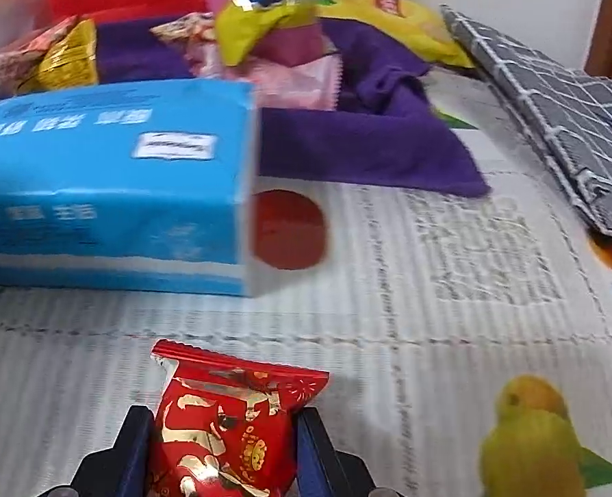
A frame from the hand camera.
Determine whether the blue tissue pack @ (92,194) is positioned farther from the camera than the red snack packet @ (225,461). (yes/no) yes
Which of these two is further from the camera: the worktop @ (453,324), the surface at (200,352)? Looks like the worktop @ (453,324).
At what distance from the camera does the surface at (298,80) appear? That's 23.3 cm.
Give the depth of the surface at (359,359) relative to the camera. Roughly 15.2 cm from the viewpoint.
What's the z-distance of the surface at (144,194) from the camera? Somewhere near 12.4 cm.
